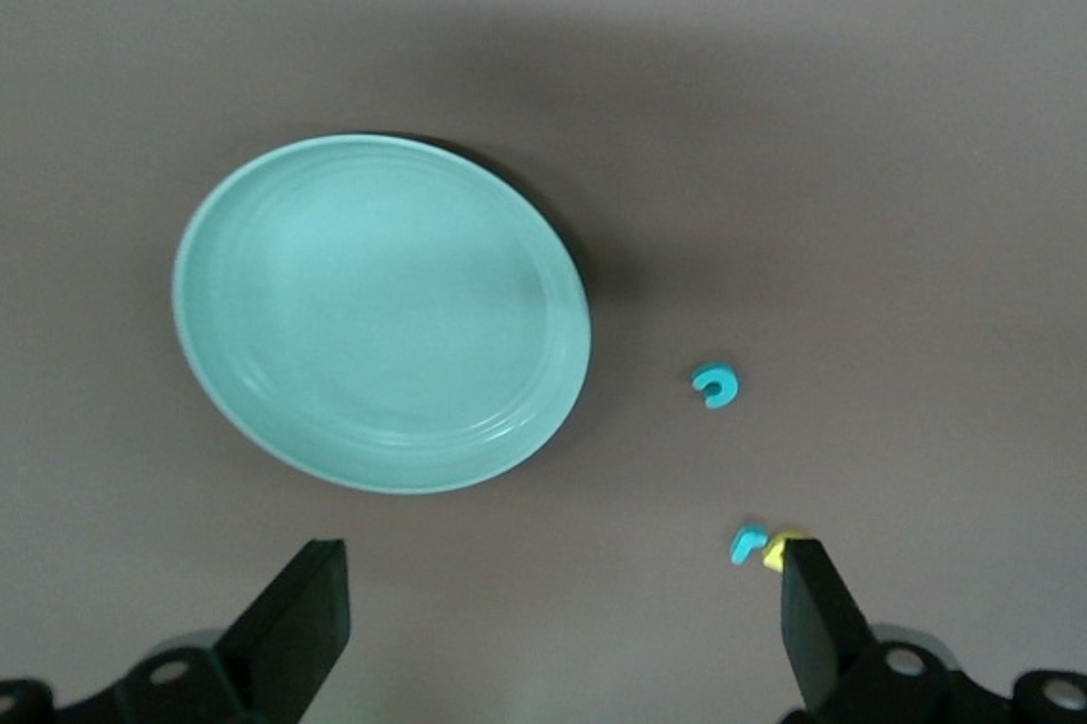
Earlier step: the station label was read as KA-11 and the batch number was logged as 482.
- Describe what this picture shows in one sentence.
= A turquoise plate and a few small blue and yellow pieces lie on a plain grey-brown surface, with two black gripper fingers at the bottom edge.
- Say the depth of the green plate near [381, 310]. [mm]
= 376
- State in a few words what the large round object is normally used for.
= Serving or holding food.
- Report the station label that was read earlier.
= The station label was read as KA-11.
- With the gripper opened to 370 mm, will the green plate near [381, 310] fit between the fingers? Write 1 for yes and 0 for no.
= 1
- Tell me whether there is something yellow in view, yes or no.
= Yes, there is a small yellow piece.
